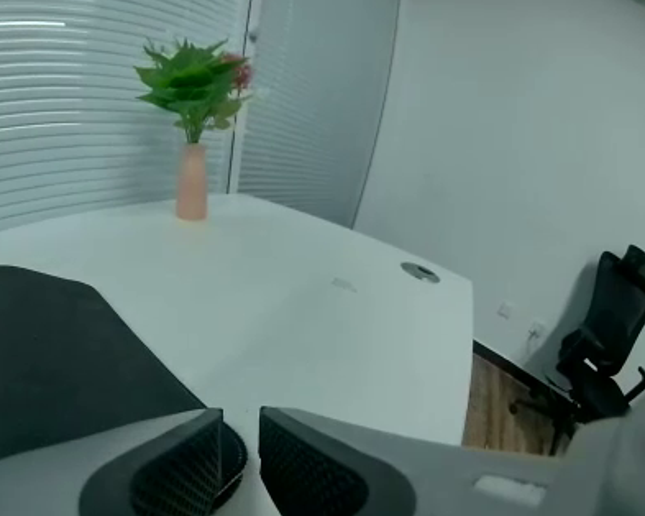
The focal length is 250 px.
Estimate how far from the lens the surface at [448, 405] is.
~18.9 cm.

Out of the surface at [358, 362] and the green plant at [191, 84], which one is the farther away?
The green plant at [191, 84].

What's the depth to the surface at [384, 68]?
~134.5 cm.

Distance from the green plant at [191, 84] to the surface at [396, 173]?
~152.9 cm.

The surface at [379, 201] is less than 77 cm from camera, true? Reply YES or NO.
NO.

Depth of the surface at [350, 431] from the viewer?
~7.9 cm.

